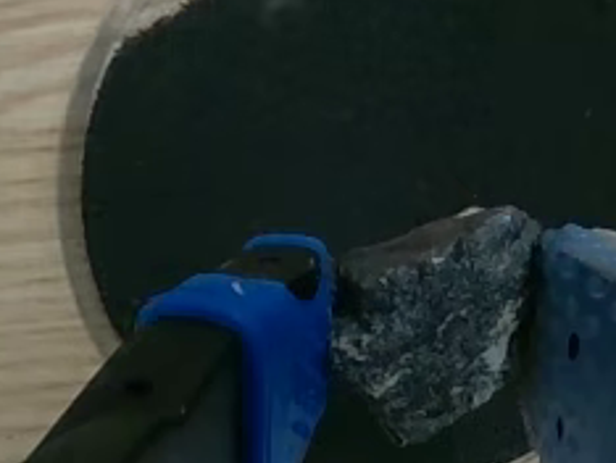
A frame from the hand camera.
Before I do anything, I need to know how wide the rough grey-black mineral at column 433, row 322 is. Measure in centimetres. Answer in a sentence.
The real-world width of the rough grey-black mineral at column 433, row 322 is close to 2.3 centimeters.

Please tell me the depth of the rough grey-black mineral at column 433, row 322 as seen from the camera. Measure in centimetres. Answer in a sentence.
The distance between the lens and the rough grey-black mineral at column 433, row 322 is 13.2 centimeters.

